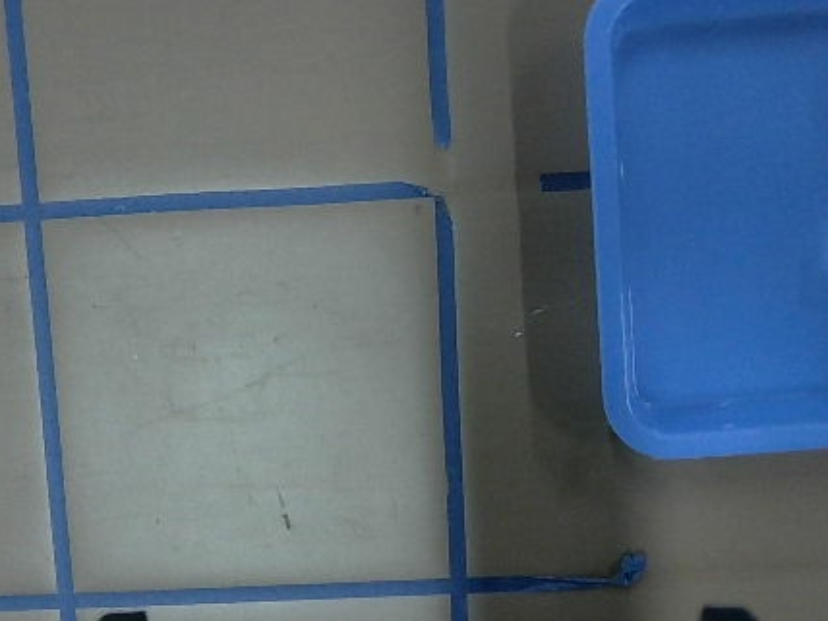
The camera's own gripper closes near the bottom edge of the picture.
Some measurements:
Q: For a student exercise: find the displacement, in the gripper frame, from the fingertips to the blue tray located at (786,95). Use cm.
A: right by 22.5, then up by 13.1, then forward by 36.4
